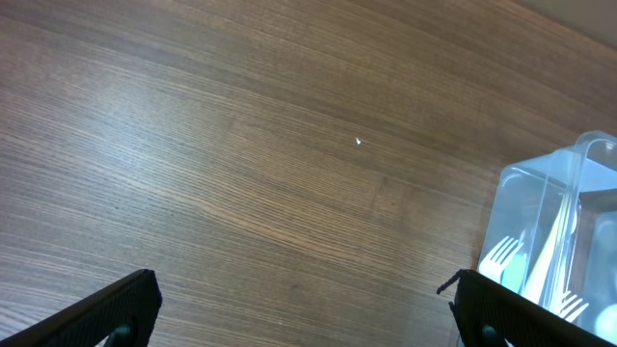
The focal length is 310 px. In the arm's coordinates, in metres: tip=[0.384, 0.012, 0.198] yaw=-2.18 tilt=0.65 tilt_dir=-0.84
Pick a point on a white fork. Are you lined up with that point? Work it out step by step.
White fork: at (566, 306)
Going straight down, the gripper lands at: (269, 246)
Offset right in the image ~ 0.330 m
Offset up in the image ~ -0.068 m
Image right, in the arm's axes = (cos(yaw), sin(yaw)) = (cos(-2.18), sin(-2.18)) = (-0.572, -0.820)
Image up, in the arm's axes = (-sin(yaw), cos(yaw)) = (0.820, -0.572)
Move = offset right * image right + offset up * image up = 0.330 * (-0.572, -0.820) + (-0.068) * (0.820, -0.572) = (-0.245, -0.232) m
New position = tip + move = (0.384, 0.012) + (-0.245, -0.232) = (0.139, -0.220) m
Length of the move = sqrt((-0.245)**2 + (-0.232)**2) = 0.337 m
Lined up (within 0.02 m)? 0.337 >= 0.02, so no
